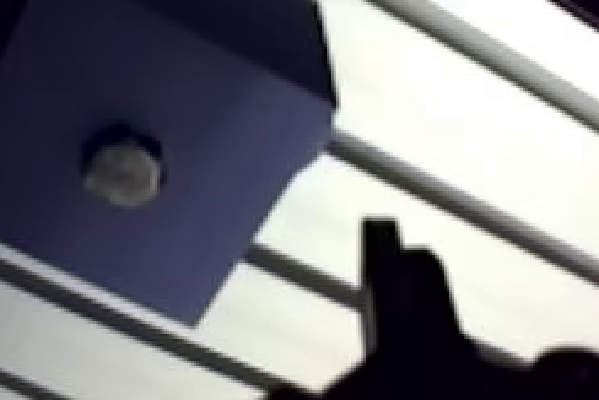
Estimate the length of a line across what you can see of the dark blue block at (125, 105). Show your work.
True size: about 7.3 cm
Endpoints: (8, 47), (284, 185)
Size in the image = sqrt((284 - 8)^2 + (185 - 47)^2) = 309 px
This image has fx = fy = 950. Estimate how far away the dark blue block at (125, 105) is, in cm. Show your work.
Depth = focal length * true size / size in the image = 950 * 7.3 / 309 = 22.4 cm
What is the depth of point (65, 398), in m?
0.354
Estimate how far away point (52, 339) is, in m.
0.333
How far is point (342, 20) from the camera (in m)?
0.281
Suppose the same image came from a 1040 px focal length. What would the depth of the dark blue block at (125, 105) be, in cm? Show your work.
Depth = focal length * true size / size in the image = 1040 * 7.3 / 309 = 24.6 cm
